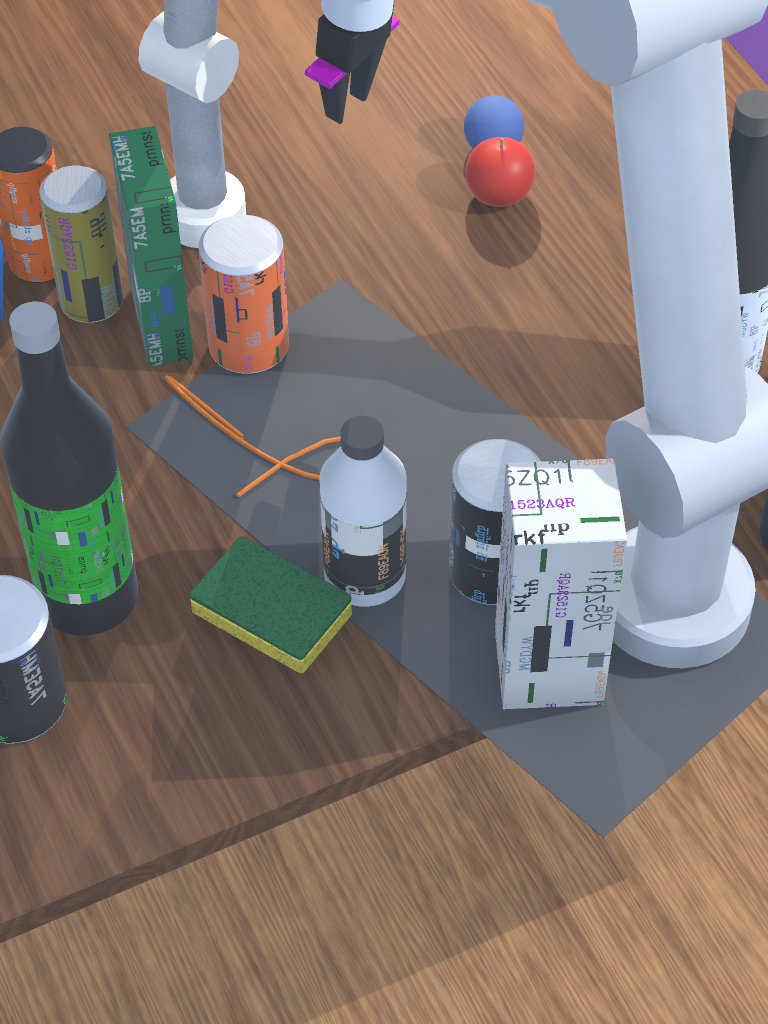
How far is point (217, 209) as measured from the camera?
1780mm

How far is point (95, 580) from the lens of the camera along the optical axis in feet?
4.937

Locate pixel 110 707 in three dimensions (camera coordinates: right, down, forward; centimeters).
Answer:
(-19.7, 14.1, 151.5)

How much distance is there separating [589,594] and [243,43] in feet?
2.610

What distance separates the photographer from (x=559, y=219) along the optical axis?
1820 millimetres

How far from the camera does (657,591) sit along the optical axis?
1.504m

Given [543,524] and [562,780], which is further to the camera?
[562,780]

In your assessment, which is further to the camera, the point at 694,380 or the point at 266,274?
the point at 266,274

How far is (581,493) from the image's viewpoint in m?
1.381

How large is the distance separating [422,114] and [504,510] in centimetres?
60.1

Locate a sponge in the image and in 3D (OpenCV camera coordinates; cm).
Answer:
(271,604), at (-8.2, 6.8, 153.9)

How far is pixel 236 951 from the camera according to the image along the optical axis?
2173 mm

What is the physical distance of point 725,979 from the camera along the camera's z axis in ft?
7.058

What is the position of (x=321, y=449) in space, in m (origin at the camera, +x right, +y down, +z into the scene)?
(-0.049, -0.049, 1.661)

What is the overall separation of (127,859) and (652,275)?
1.747 feet

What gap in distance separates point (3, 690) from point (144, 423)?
316 millimetres

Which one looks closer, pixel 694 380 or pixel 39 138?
pixel 694 380

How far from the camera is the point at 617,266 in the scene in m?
1.785
